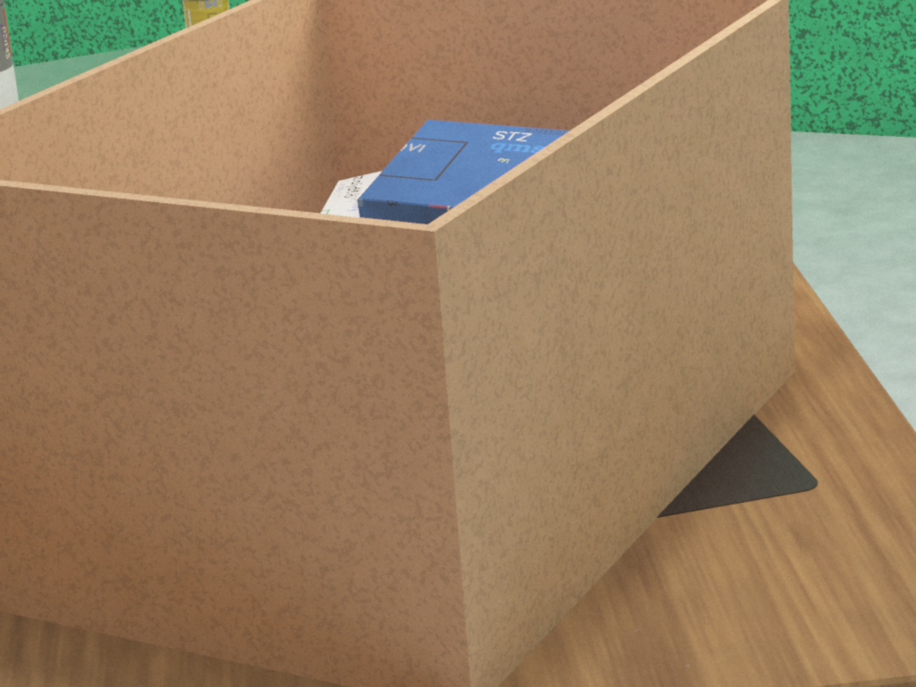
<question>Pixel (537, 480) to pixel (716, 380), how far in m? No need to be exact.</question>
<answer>0.21</answer>
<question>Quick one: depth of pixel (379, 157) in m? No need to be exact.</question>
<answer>1.37</answer>
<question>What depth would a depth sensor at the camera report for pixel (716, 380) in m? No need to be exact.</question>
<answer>1.19</answer>
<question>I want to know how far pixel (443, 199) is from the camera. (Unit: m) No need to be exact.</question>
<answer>1.19</answer>
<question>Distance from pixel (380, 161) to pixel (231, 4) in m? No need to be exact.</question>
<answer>3.40</answer>
